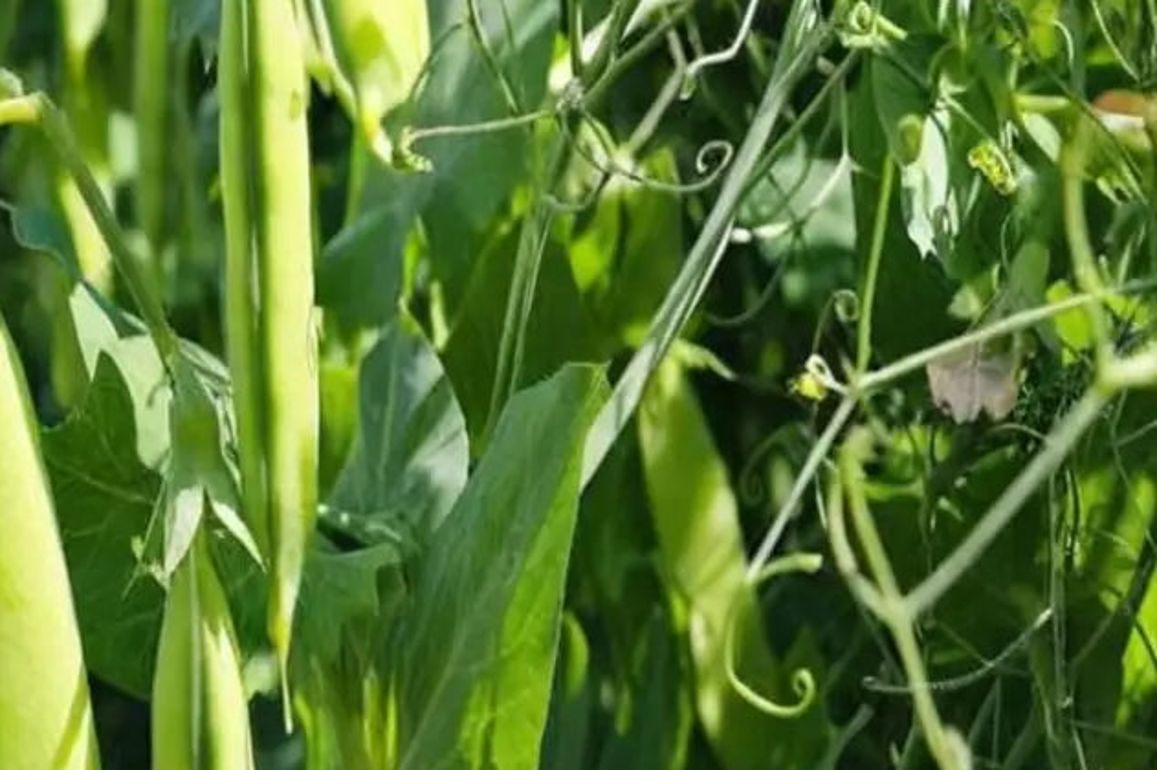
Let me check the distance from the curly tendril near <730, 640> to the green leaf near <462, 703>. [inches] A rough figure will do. 2 inches
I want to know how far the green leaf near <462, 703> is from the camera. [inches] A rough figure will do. 15 inches
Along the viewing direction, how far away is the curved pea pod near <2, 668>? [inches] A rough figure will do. 13 inches
